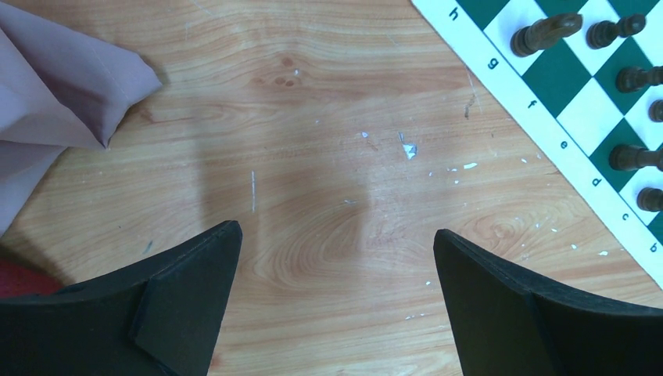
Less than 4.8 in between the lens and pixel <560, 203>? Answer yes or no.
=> no
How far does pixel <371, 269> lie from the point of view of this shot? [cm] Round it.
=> 21 cm
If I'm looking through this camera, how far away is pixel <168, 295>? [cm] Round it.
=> 9 cm
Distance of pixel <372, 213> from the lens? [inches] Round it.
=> 8 in
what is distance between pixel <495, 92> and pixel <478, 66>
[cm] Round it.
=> 2 cm
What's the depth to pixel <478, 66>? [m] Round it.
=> 0.20 m
